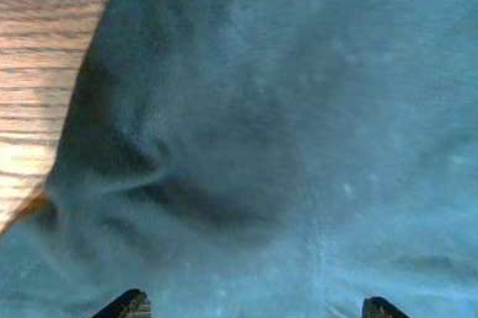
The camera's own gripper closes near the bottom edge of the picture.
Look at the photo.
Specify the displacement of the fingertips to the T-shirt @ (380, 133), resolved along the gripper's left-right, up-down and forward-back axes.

4.2 cm right / 2.4 cm up / 5.7 cm forward

